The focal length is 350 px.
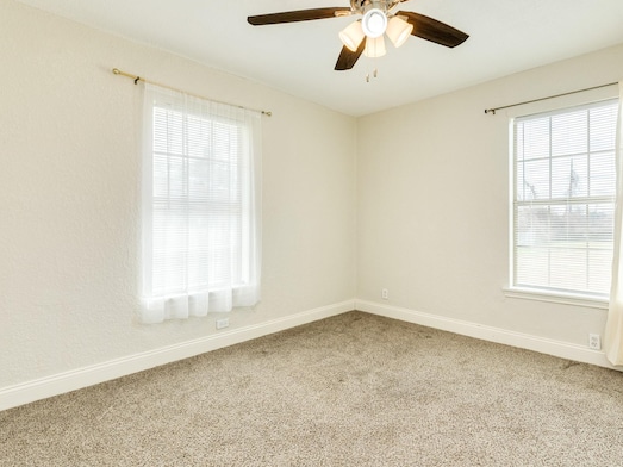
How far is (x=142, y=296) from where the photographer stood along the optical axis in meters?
2.83

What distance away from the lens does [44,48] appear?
2.40 m

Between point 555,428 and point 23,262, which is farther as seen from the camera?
point 23,262

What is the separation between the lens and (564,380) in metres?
2.53

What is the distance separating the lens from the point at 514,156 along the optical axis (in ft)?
10.7

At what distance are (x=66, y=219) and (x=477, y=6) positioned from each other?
3.15 m

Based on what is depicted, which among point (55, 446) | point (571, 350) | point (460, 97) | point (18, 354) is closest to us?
point (55, 446)

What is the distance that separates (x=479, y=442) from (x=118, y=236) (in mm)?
2763

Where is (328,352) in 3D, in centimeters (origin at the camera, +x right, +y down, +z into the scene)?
(16, 108, 319)

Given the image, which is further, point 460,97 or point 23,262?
point 460,97

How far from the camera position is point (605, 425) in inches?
78.0

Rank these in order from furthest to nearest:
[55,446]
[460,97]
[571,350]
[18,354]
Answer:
[460,97] → [571,350] → [18,354] → [55,446]

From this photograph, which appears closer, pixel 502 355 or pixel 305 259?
pixel 502 355

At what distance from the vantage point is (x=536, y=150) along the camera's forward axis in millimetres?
3145

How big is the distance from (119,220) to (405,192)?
2968 mm

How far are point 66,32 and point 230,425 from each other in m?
2.85

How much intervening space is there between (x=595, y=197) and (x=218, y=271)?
3311mm

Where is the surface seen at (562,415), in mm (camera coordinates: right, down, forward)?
(1540, 1109, 2100)

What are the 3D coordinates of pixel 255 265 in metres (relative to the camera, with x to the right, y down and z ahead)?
(-0.55, 0.31, 3.49)

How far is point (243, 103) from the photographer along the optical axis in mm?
3437

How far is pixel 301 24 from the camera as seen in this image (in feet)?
8.07

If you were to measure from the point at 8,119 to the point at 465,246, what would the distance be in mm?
3885

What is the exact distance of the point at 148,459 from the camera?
5.87 ft
